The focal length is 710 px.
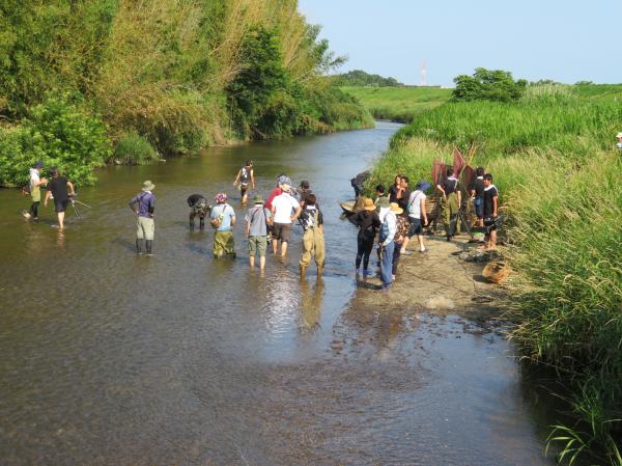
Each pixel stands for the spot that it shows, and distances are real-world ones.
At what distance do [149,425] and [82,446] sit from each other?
0.75 metres

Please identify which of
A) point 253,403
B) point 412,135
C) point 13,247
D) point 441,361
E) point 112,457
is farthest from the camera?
point 412,135

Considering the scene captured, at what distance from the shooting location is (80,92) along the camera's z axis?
106 ft

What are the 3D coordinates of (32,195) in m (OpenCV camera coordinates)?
(-7.56, -1.01, 19.28)

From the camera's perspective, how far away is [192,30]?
4594cm

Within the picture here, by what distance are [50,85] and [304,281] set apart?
68.5 ft

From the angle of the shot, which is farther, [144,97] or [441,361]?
[144,97]

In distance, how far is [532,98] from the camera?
35.6 metres

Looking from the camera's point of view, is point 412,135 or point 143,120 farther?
point 143,120

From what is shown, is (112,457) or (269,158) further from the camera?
(269,158)

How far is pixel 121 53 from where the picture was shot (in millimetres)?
35156

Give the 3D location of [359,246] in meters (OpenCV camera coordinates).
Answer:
(0.96, 0.27, 14.13)

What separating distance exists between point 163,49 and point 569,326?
3602 centimetres

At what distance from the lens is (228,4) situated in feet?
172

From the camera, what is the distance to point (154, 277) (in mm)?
13914

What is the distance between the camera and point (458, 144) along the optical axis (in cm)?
2608

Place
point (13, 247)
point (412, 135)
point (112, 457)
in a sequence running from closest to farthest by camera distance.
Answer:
point (112, 457), point (13, 247), point (412, 135)

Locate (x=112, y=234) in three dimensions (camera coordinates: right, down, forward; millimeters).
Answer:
(-5066, 26, 18125)

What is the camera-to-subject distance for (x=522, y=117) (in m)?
26.8

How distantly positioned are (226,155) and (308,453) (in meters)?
37.0

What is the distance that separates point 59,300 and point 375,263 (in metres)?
6.83

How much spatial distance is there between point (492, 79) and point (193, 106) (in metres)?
20.0

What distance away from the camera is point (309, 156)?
45.2 metres
